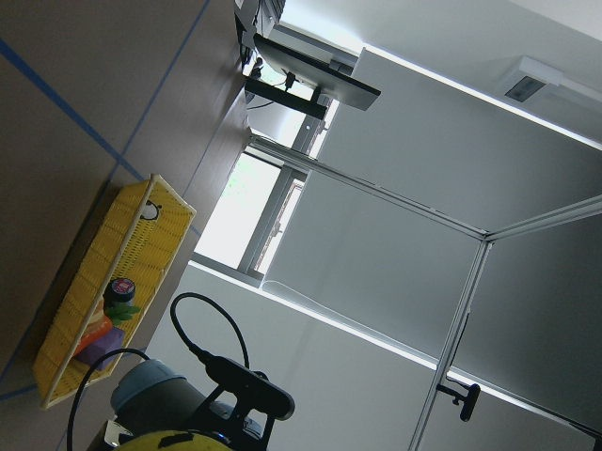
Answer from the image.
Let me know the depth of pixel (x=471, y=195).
2.80 meters
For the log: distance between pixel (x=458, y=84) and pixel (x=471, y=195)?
0.76 meters
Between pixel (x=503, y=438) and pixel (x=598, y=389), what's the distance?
0.69 meters
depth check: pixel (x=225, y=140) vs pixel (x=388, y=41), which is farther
pixel (x=388, y=41)
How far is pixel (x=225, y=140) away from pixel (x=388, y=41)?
1.95 meters
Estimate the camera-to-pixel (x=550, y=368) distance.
2.72 meters
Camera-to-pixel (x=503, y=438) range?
2.63 meters
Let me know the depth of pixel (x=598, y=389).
2.71 meters
